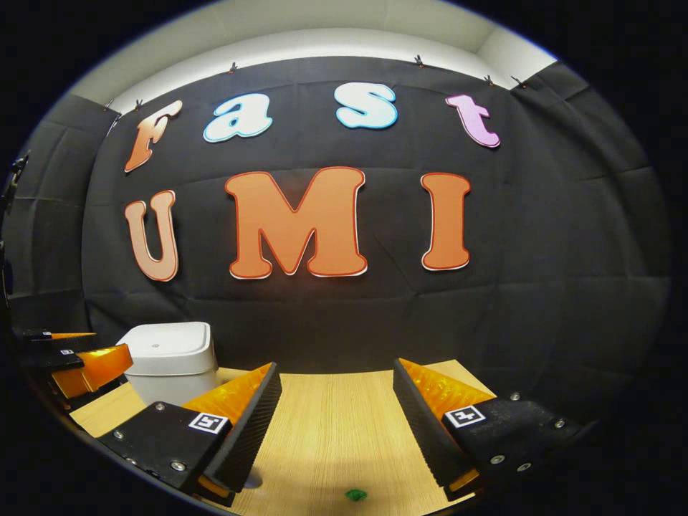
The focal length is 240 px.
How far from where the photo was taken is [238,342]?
64.8 cm

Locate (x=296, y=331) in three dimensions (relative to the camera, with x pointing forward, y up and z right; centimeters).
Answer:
(65.6, -25.2, -14.2)

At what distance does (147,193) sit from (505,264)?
4.217ft

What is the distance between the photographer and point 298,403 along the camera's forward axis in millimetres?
508

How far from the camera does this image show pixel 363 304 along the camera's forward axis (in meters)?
0.658

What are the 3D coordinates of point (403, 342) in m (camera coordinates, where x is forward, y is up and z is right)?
(0.696, -0.314, 0.201)

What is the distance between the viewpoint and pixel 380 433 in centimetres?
38.4

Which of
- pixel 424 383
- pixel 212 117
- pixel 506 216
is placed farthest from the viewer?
pixel 506 216

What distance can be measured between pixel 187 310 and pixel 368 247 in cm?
62.4

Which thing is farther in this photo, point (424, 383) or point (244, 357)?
point (244, 357)

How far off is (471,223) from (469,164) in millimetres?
230

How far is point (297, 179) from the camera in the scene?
581 millimetres

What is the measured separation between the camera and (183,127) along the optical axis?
1.748ft

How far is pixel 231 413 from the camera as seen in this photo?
0.259ft

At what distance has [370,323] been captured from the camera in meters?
0.671

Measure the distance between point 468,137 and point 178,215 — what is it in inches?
39.46

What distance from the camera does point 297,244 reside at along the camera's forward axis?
0.605 metres

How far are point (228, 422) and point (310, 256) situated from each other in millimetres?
559

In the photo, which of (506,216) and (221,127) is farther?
(506,216)

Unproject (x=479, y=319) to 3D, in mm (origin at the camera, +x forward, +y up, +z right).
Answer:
(709, -245, 494)

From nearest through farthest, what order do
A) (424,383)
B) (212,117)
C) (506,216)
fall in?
(424,383) → (212,117) → (506,216)

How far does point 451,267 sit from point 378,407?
509 mm
